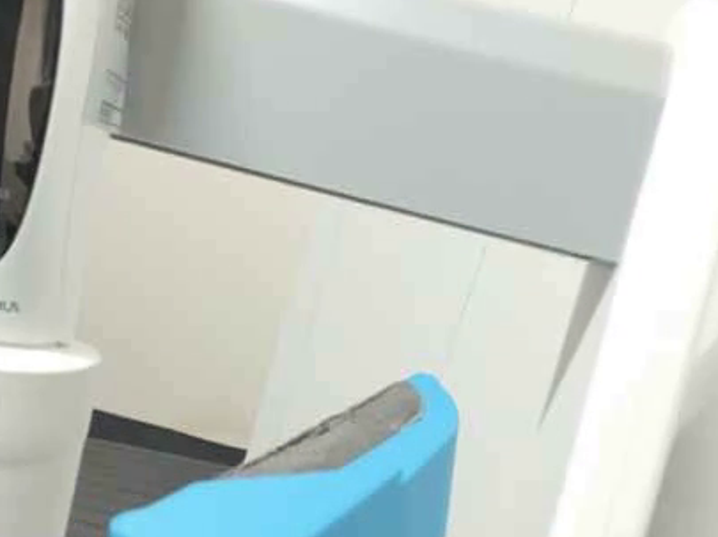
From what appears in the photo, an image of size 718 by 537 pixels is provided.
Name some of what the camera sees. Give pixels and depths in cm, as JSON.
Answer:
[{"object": "pipette", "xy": [16, 268], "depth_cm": 15.2}]

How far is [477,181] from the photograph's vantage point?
18.2cm

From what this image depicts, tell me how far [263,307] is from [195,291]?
0.322 ft

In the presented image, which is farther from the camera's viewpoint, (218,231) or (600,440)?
(218,231)

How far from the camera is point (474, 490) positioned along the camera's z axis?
0.309 m

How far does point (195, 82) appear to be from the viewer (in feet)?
0.599

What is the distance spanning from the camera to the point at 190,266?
1071 millimetres

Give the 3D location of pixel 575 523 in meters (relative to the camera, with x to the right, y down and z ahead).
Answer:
(0.047, 0.056, 0.170)

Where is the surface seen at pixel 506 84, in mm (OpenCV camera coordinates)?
(33, -42, 178)

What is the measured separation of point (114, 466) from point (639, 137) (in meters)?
0.630

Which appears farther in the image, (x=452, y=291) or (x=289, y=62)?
(x=452, y=291)

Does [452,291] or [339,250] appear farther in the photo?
[339,250]

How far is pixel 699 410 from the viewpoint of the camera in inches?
9.52

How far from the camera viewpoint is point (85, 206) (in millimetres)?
160

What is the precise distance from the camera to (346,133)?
7.19 inches

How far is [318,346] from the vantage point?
0.440 metres

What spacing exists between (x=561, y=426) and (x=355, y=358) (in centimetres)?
22.8

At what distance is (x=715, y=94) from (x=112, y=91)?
0.127m
